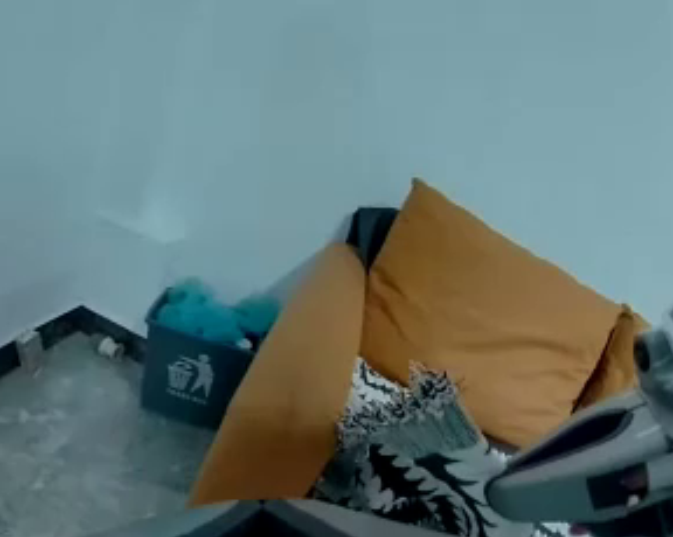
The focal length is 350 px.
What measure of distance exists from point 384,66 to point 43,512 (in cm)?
114.3

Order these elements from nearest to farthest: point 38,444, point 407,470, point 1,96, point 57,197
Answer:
point 407,470 → point 1,96 → point 38,444 → point 57,197

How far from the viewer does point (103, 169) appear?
817mm

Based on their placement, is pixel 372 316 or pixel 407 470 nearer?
pixel 407 470

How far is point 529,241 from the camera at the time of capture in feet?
2.645

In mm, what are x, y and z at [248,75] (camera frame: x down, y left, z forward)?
(-456, 186, 772)

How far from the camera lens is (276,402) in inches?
9.64

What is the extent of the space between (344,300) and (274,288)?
409mm

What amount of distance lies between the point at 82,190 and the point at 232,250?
433 mm

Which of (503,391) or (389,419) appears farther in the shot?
(503,391)

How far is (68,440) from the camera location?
560 mm

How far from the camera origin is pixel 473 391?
0.608 metres

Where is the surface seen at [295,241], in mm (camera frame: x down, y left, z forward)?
(-66, 97, 854)

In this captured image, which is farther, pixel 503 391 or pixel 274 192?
pixel 274 192

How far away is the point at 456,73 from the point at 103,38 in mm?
801

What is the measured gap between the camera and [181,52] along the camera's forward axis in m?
0.758

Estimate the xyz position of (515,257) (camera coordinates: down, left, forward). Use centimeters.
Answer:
(-2.6, -34.0, 66.7)

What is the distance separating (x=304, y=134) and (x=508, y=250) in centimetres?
49.2

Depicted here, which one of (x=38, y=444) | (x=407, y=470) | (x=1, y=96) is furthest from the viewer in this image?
(x=38, y=444)

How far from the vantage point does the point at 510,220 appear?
0.802 meters

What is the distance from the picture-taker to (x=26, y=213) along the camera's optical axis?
1.966ft

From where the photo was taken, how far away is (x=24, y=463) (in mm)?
456

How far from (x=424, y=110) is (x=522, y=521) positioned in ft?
2.555
